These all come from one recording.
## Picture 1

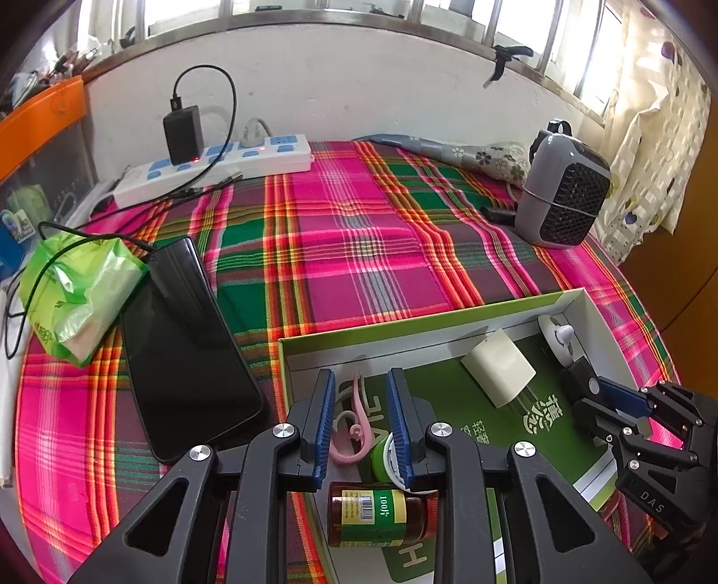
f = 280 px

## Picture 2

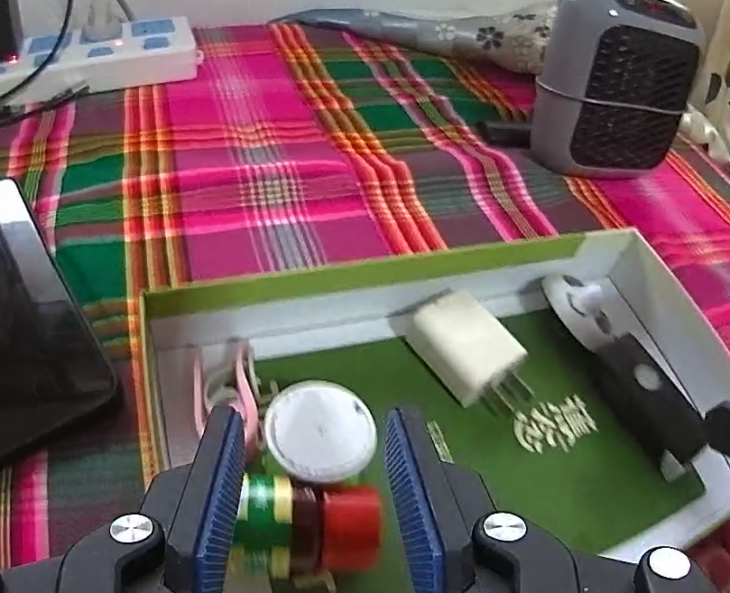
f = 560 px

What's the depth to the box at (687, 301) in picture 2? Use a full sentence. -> The photo places the box at (687, 301) in picture 2 at a depth of 23.6 centimetres.
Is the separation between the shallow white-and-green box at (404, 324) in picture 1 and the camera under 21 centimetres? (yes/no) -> Yes.
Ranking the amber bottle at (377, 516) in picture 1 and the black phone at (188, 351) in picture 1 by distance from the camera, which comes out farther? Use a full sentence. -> Of the amber bottle at (377, 516) in picture 1 and the black phone at (188, 351) in picture 1, the camera is farther from the black phone.
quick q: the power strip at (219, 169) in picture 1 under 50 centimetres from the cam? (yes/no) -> Yes.
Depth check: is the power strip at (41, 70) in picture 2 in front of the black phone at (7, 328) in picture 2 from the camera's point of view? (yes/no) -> No.
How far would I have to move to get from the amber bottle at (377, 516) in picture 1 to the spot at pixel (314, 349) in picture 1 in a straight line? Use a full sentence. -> In the real scene, the amber bottle at (377, 516) in picture 1 and the spot at pixel (314, 349) in picture 1 are separated by 8.3 centimetres, point to point.
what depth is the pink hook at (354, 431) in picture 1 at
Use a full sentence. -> The camera sees the pink hook at (354, 431) in picture 1 at a depth of 12.8 centimetres.
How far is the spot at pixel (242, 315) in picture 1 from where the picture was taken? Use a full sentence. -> The range from the camera to the spot at pixel (242, 315) in picture 1 is 16.5 centimetres.
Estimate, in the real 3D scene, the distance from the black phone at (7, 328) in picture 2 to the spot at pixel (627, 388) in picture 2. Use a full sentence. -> The direct distance between the black phone at (7, 328) in picture 2 and the spot at pixel (627, 388) in picture 2 works out to 25.7 centimetres.
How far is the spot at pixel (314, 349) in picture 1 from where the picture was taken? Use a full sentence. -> The z-distance from the camera to the spot at pixel (314, 349) in picture 1 is 13.4 centimetres.
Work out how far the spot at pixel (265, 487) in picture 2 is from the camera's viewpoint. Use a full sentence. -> The camera sees the spot at pixel (265, 487) in picture 2 at a depth of 15.0 centimetres.
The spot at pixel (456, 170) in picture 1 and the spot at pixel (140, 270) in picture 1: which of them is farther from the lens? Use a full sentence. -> Of the spot at pixel (456, 170) in picture 1 and the spot at pixel (140, 270) in picture 1, the one farther from the camera is the spot at pixel (456, 170) in picture 1.
